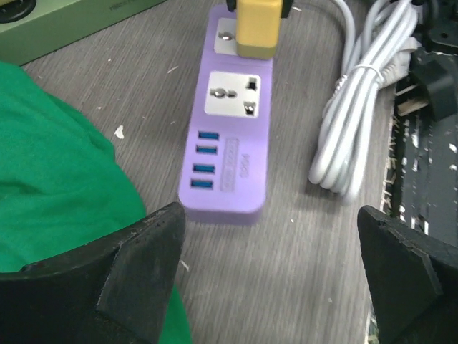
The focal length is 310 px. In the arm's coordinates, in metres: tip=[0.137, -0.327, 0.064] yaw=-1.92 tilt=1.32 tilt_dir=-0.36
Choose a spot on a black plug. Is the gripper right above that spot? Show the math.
Black plug: at (426, 89)
Spot straight below the gripper: (269, 237)
Gap right in the image ≈ 0.107 m
Gap up in the image ≈ 0.093 m
Image right, in the arm's axes = (cos(yaw), sin(yaw)) = (cos(-1.92), sin(-1.92)) = (-0.342, -0.940)
Image up, in the arm's axes = (-sin(yaw), cos(yaw)) = (0.940, -0.342)
Move = gap right * image right + gap up * image up = 0.107 * (-0.342, -0.940) + 0.093 * (0.940, -0.342) = (0.051, -0.132) m
New position = tip + move = (0.137, -0.327) + (0.051, -0.132) = (0.188, -0.459) m
Distance to move = sqrt(0.051^2 + (-0.132)^2) = 0.142 m
Lined up (within 0.02 m)? 0.142 >= 0.02, so no
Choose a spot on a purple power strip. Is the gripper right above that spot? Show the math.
Purple power strip: at (224, 171)
Spot straight below the gripper: (269, 237)
Gap right in the image ≈ -0.026 m
Gap up in the image ≈ 0.028 m
Image right, in the arm's axes = (cos(yaw), sin(yaw)) = (cos(-1.92), sin(-1.92)) = (-0.342, -0.940)
Image up, in the arm's axes = (-sin(yaw), cos(yaw)) = (0.940, -0.342)
Move = gap right * image right + gap up * image up = -0.026 * (-0.342, -0.940) + 0.028 * (0.940, -0.342) = (0.035, 0.015) m
New position = tip + move = (0.137, -0.327) + (0.035, 0.015) = (0.172, -0.312) m
Distance to move = sqrt(0.035^2 + 0.015^2) = 0.038 m
Lined up (within 0.02 m)? 0.038 >= 0.02, so no
